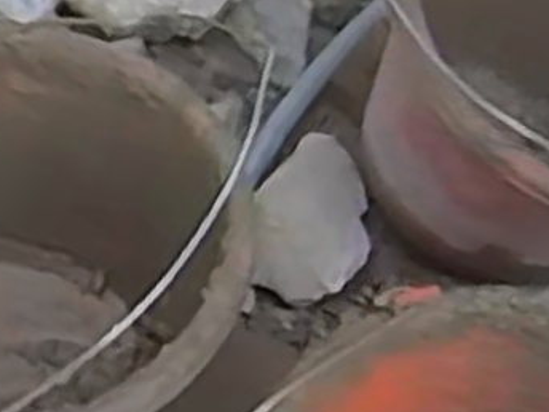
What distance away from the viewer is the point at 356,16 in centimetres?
82.1

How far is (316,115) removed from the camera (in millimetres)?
816

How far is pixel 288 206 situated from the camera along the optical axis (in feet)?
2.383

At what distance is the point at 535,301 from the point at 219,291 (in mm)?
130

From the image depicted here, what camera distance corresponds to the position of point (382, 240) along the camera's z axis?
77.8cm

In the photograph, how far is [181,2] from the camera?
810 millimetres

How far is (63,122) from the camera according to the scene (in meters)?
0.601

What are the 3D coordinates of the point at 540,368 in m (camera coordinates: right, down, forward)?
(0.113, 0.069, 0.528)

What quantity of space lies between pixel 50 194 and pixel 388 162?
196 millimetres

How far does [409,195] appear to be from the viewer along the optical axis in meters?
0.709

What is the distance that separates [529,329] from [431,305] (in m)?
0.043

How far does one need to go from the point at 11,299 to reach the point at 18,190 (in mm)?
62

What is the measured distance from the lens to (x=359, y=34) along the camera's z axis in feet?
2.681

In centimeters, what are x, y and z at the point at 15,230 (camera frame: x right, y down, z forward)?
(-14.4, 1.4, 66.4)

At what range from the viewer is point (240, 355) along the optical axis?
0.697m

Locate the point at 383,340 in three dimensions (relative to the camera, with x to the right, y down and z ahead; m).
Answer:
(0.044, 0.055, 0.502)
